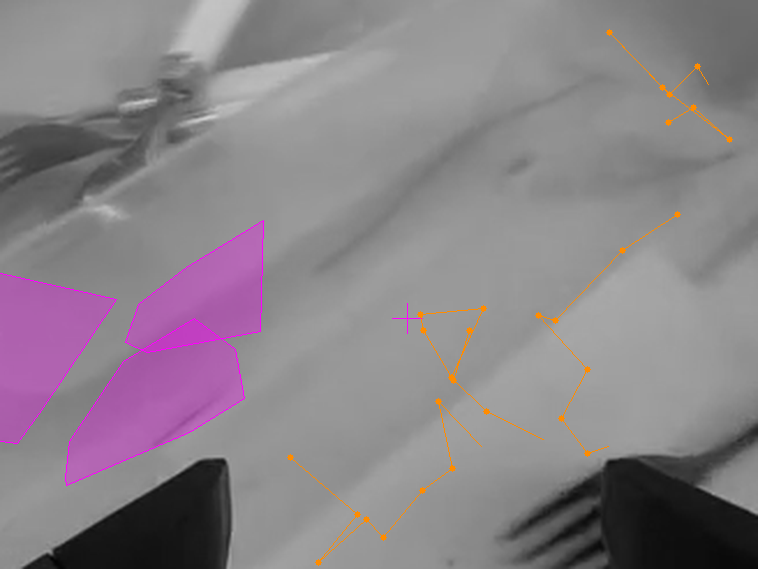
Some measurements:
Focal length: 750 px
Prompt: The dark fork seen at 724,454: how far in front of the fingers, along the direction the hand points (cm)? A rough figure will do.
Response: ~8cm

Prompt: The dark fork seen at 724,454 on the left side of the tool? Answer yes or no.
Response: no

